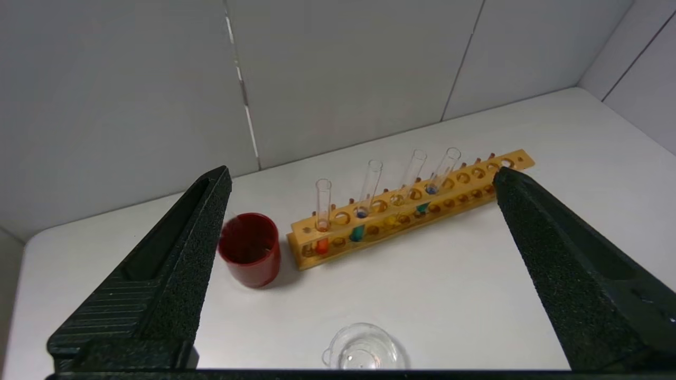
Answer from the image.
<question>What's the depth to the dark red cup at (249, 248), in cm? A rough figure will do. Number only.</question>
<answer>52</answer>
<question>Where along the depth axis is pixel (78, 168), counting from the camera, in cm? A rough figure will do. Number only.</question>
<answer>50</answer>
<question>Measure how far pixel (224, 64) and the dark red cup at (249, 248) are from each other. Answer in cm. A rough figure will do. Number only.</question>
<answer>27</answer>
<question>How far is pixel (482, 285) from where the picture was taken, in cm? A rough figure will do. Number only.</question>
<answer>51</answer>
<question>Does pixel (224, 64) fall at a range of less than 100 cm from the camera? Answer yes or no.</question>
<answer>Yes.</answer>
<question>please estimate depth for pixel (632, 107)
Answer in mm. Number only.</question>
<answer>738</answer>
